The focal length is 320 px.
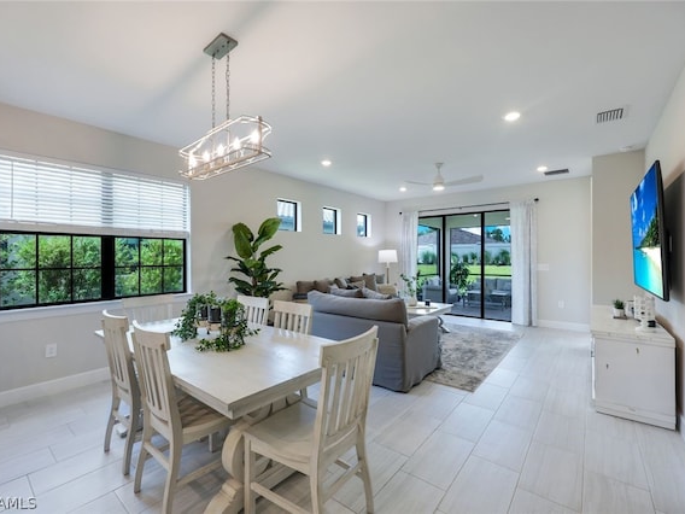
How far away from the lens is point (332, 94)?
282 cm

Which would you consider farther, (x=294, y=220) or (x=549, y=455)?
(x=294, y=220)

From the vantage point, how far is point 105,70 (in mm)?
2413

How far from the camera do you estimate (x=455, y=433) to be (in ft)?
8.23

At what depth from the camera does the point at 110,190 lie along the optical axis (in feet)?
11.7

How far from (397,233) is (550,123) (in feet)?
15.5

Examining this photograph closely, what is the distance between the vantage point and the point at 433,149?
4248 mm

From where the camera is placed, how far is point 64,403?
2940 mm

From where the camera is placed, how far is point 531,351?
458cm

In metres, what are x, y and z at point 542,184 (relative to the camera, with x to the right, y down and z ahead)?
(3.78, -1.38, 6.13)

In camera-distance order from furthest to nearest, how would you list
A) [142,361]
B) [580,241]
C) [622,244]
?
[580,241]
[622,244]
[142,361]

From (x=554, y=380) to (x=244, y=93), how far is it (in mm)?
4303

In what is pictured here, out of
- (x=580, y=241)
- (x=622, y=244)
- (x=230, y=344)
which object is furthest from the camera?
(x=580, y=241)

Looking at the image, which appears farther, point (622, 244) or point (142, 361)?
point (622, 244)

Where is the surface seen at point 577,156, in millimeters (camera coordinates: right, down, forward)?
(3289, -1415, 4552)

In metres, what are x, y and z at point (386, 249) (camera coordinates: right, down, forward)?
(1.12, -0.20, 8.25)

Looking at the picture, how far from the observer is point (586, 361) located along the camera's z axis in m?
4.15

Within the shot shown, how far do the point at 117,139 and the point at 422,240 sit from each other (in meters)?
6.29

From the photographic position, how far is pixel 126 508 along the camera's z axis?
5.70 feet

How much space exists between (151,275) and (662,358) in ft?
16.9

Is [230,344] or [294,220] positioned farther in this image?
[294,220]

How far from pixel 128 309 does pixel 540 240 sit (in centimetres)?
667

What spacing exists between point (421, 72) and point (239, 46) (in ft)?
4.48
